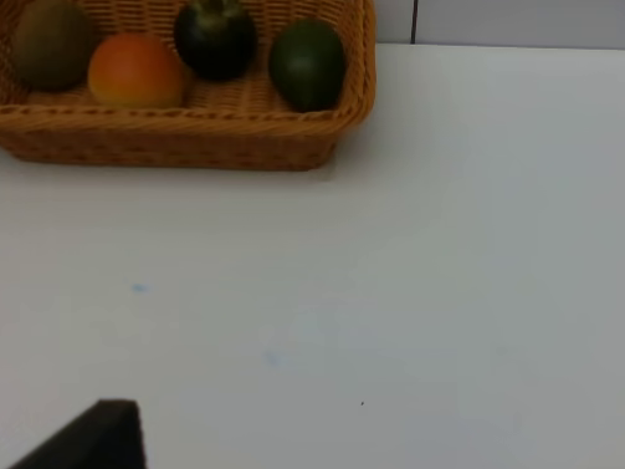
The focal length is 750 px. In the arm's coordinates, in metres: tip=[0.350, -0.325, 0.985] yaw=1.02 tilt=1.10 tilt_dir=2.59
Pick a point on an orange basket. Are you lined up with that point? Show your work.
Orange basket: pixel (237, 125)
Spot straight below the gripper: below the picture
Gap right in the picture ≈ -0.090 m
Gap up in the picture ≈ 0.317 m
Picture right, in the arm's axes = (cos(yaw), sin(yaw)) = (cos(1.02), sin(1.02)) = (0.523, 0.852)
Picture up, in the arm's axes = (-sin(yaw), cos(yaw)) = (-0.852, 0.523)
Move = gap right × picture right + gap up × picture up = -0.090 × (0.523, 0.852) + 0.317 × (-0.852, 0.523) = (-0.317, 0.089) m
Goal = tip + move = (0.350, -0.325) + (-0.317, 0.089) = (0.033, -0.236) m
Distance to move = √((-0.317)² + 0.089²) = 0.329 m
Lined up (within 0.02 m)? 0.329 ≥ 0.02, so no
